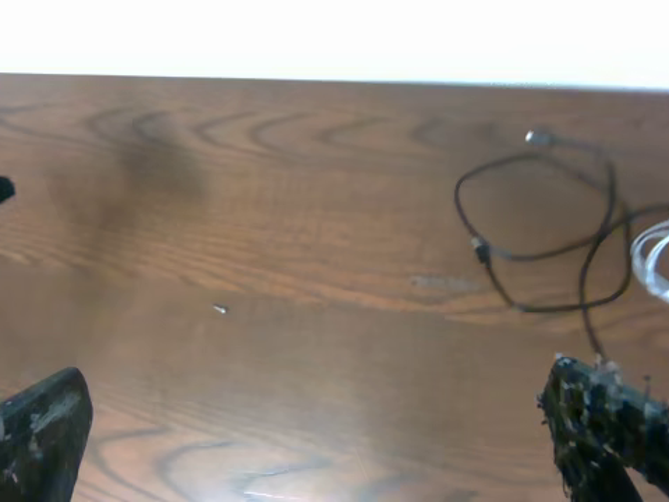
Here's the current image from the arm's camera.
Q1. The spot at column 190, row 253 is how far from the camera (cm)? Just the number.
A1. 62.5

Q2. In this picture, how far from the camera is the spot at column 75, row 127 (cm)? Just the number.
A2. 73.4

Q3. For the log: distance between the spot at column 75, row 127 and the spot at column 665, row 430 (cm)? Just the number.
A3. 85.7

